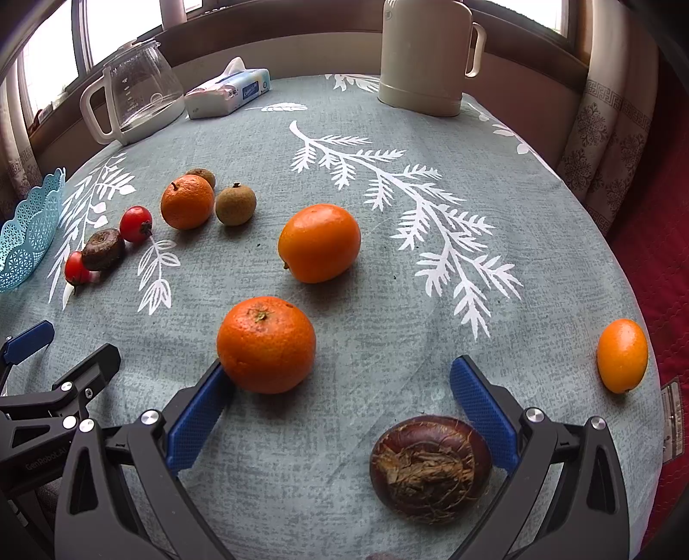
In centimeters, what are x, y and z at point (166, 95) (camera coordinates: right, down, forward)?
(-31.9, -34.2, 30.5)

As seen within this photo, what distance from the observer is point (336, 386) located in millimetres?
106

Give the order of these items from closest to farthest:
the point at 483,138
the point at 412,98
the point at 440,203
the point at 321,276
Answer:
the point at 321,276, the point at 440,203, the point at 483,138, the point at 412,98

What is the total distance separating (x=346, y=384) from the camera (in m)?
0.106

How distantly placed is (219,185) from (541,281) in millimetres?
248

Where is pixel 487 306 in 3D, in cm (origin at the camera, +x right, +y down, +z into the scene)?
(7.7, 1.2, 12.5)

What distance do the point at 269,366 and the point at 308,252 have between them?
54mm

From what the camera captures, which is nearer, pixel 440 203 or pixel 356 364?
pixel 356 364

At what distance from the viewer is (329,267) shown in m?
0.123

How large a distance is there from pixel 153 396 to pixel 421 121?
1.143 ft

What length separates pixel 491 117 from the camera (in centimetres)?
30.0

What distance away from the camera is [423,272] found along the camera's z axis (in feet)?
0.452

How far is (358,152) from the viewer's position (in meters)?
0.210

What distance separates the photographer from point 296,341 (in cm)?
9.2

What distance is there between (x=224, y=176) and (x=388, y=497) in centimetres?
24.3

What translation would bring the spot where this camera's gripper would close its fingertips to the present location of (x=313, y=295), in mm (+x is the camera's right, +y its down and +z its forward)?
(-15, -31, 3)

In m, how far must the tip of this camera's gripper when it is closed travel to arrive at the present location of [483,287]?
0.085

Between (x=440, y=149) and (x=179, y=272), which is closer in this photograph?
(x=179, y=272)

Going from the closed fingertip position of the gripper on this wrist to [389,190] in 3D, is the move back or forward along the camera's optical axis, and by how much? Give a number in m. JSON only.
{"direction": "forward", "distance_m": 0.052}

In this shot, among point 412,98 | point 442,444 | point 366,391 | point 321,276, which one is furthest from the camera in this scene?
point 412,98

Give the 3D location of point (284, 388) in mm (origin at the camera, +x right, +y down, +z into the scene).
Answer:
(-22, 39, 93)

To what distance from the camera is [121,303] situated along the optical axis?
130mm

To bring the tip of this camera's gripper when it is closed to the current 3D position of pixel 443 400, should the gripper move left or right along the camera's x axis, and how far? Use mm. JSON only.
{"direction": "right", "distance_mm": 42}

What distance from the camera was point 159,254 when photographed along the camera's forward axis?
15.2 centimetres

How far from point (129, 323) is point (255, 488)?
0.119 metres

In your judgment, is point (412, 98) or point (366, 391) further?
point (412, 98)

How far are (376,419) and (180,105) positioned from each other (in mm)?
570
